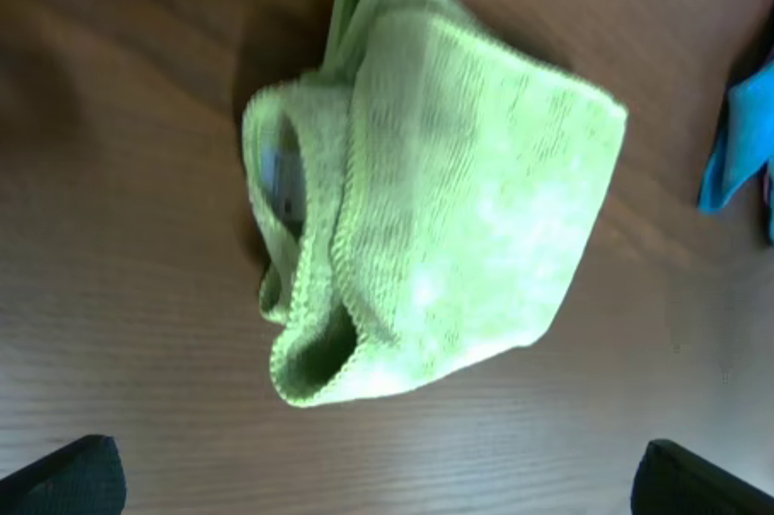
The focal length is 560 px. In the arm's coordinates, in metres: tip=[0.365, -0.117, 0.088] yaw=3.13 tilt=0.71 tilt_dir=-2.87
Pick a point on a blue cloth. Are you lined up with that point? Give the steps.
Blue cloth: at (771, 135)
Where the gripper would land if it went straight down: (162, 311)
Gap right in the picture ≈ 0.379 m
Gap up in the picture ≈ 0.049 m
Picture right, in the arm's axes = (cos(yaw), sin(yaw)) = (cos(3.13), sin(3.13)) = (-1.000, 0.012)
Picture up, in the arm's axes = (-sin(yaw), cos(yaw)) = (-0.012, -1.000)
Move = gap right × picture right + gap up × picture up = 0.379 × (-1.000, 0.012) + 0.049 × (-0.012, -1.000) = (-0.380, -0.044) m
Target = tip + move = (0.365, -0.117) + (-0.380, -0.044) = (-0.015, -0.161) m
Distance to move = √((-0.380)² + (-0.044)²) = 0.383 m
Lined up (within 0.02 m)? 0.383 ≥ 0.02, so no
